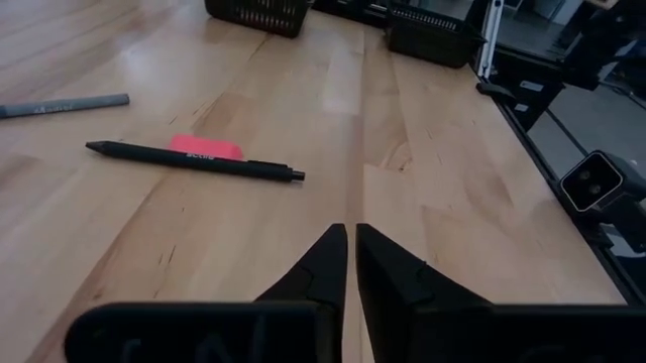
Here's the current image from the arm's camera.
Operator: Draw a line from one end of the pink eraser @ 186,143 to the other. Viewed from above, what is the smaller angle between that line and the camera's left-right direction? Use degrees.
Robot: Around 1 deg
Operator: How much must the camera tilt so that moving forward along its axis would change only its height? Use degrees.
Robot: Around 50 deg
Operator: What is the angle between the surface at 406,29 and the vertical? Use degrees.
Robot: Around 1 deg
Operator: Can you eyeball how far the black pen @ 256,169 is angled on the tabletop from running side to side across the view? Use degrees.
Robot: Around 2 deg
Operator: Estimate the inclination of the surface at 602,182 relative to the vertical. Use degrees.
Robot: Around 5 deg
